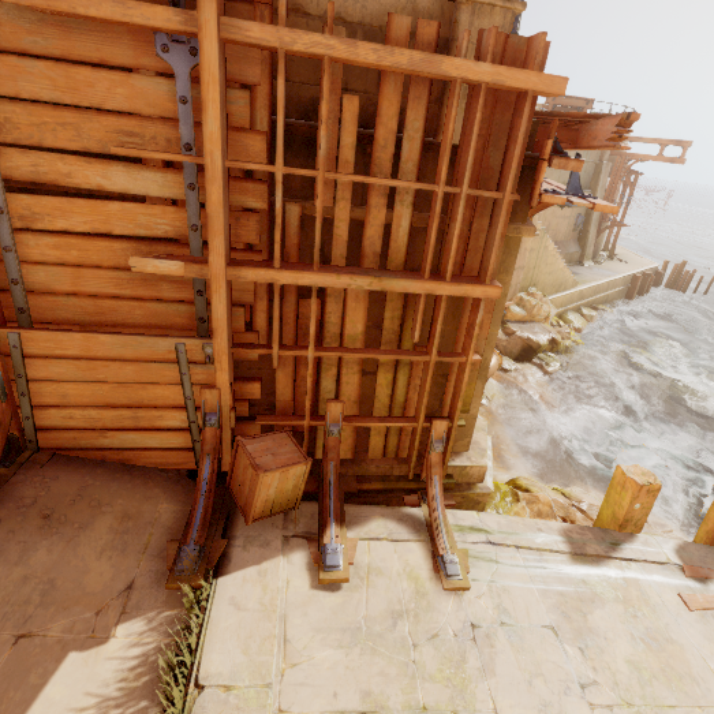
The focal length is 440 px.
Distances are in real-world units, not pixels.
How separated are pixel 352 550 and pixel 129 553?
2005 mm

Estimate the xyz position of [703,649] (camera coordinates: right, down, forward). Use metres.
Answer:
(3.73, 3.13, 4.59)

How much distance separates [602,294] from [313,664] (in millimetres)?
21834

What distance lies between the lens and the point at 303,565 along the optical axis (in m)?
4.30

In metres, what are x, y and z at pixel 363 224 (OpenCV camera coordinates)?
(0.08, -1.30, 4.21)

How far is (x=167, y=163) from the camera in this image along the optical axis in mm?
3797

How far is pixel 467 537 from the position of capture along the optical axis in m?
5.06

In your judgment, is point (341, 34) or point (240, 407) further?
point (240, 407)

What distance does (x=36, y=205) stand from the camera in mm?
3851

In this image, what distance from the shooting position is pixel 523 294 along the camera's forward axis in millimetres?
15433

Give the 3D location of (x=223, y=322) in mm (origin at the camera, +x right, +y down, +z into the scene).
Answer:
(-1235, -329, 4160)

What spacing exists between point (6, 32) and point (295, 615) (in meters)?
5.05

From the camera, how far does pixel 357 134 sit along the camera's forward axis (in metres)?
3.88

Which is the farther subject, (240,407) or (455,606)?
(240,407)

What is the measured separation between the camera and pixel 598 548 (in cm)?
546

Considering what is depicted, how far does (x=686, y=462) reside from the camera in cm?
1166

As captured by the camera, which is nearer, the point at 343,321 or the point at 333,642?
the point at 333,642

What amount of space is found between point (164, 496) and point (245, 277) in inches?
92.3

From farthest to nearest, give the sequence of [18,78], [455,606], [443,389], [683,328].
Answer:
[683,328], [443,389], [455,606], [18,78]

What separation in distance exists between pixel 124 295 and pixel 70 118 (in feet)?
4.92

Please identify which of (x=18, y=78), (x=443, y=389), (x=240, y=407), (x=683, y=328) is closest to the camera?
(x=18, y=78)

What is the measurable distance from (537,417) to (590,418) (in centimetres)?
207

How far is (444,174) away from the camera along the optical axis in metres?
3.80
